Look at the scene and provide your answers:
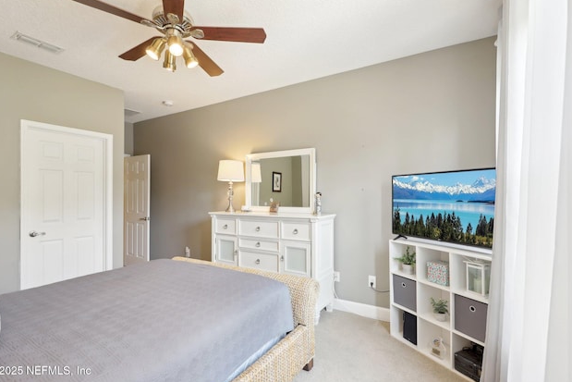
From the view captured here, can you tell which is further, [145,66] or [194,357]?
[145,66]

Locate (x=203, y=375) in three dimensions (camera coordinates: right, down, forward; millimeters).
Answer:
(-325, 726, 1054)

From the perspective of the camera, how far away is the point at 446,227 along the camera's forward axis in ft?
6.74

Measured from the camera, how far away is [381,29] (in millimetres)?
2129

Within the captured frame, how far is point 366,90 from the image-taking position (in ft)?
9.19

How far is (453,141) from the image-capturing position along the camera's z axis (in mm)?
2378

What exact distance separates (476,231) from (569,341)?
1.61 metres

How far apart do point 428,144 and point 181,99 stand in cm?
314

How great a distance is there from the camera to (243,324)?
4.23 ft

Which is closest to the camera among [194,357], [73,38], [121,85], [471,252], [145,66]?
[194,357]

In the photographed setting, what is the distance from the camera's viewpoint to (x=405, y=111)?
8.56ft

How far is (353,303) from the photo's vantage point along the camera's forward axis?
2838 millimetres

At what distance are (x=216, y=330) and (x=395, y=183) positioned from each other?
6.46 ft

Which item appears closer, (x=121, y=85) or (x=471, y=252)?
(x=471, y=252)

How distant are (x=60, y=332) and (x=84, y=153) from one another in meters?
2.74

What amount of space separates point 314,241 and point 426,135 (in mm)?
1450

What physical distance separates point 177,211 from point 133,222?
864 mm

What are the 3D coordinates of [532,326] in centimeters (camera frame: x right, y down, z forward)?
(64, 35, 69)

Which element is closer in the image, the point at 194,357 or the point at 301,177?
the point at 194,357

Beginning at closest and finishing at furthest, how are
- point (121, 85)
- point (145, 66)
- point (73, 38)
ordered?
point (73, 38), point (145, 66), point (121, 85)

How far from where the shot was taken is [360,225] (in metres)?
2.82

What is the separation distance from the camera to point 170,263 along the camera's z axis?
2.07 metres

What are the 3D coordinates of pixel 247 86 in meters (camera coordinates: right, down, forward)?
(-0.48, -1.28, 3.28)
